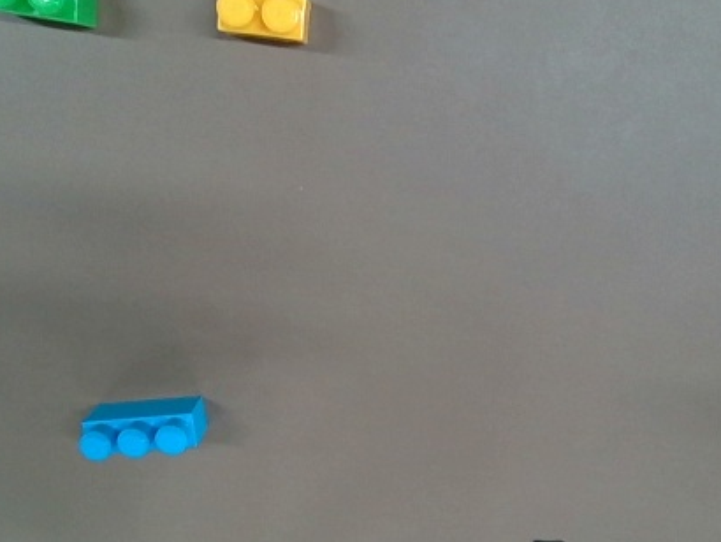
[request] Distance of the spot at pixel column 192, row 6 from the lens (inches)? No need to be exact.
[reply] 21 inches
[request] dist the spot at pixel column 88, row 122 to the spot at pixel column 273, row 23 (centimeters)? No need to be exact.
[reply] 18 centimeters
